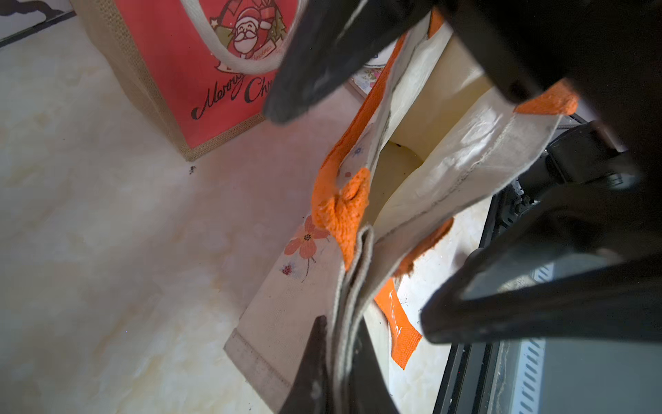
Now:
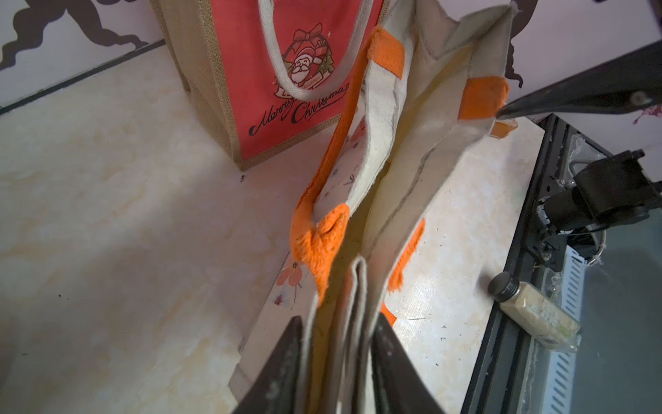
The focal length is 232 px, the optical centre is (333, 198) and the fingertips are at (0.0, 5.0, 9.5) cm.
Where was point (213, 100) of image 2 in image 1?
[134, 77]
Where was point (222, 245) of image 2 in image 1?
[172, 247]
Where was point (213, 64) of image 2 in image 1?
[112, 28]
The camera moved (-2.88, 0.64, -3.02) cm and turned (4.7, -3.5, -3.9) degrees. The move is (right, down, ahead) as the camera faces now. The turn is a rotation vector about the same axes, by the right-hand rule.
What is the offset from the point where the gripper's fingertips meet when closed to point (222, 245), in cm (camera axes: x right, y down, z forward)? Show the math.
Same point in image 1: (172, 247)
Lens distortion: small
Corrected for the turn = (172, 247) rotated by (-4.7, 3.5, 3.9) degrees = (186, 254)
Parallax in x = 186 - 222 = -36 px
Pixels from centre = 186 - 333 = -147 px
Depth = (focal length * move right - pixels from centre * move ahead) / parallax = (232 * (-2.88) - (-147) * (-3.02)) / (-36) = (-668.16 - 443.94) / (-36) = -1112.1 / (-36) = 30.9 cm
Right of the camera ~ -14.8 cm
Down from the camera ~ 5.8 cm
Offset = (right, down, depth) - fingertips = (-14.8, 5.8, 30.9) - (0.0, 5.0, 9.5) = (-14.8, 0.8, 21.4) cm
Would closing now pinch that exact spot? no
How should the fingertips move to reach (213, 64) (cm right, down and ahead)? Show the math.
Same point in image 1: (112, 28)
Lens distortion: small
Corrected for the turn = (112, 28) rotated by (-4.7, 3.5, 3.9) degrees = (158, 51)
Parallax in x = 158 - 213 = -55 px
Pixels from centre = 158 - 333 = -175 px
Depth = (focal length * move right - pixels from centre * move ahead) / parallax = (232 * (-2.88) - (-175) * (-3.02)) / (-55) = (-668.16 - 528.5) / (-55) = -1196.66 / (-55) = 21.8 cm
Right of the camera ~ -11.3 cm
Down from the camera ~ -11.8 cm
Offset = (right, down, depth) - fingertips = (-11.3, -11.8, 21.8) - (0.0, 5.0, 9.5) = (-11.3, -16.8, 12.3) cm
Would closing now pinch that exact spot? no
